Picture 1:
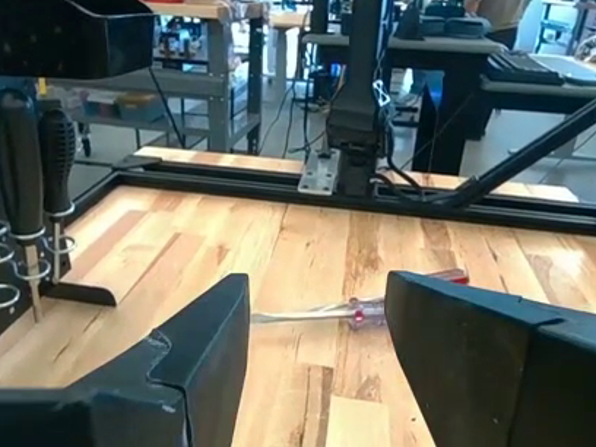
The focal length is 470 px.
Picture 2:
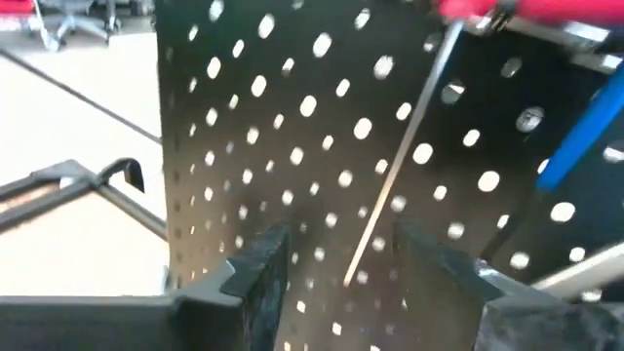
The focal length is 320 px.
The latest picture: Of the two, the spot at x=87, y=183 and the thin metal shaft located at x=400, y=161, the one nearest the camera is the thin metal shaft located at x=400, y=161.
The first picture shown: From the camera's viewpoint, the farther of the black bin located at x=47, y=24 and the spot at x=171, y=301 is the spot at x=171, y=301.
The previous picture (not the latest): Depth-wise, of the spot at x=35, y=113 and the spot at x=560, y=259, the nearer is the spot at x=35, y=113.
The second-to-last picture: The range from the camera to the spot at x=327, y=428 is 35.5 centimetres.
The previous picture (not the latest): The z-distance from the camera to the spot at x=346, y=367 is 41.4 centimetres.
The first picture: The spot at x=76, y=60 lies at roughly 29.4 centimetres from the camera.
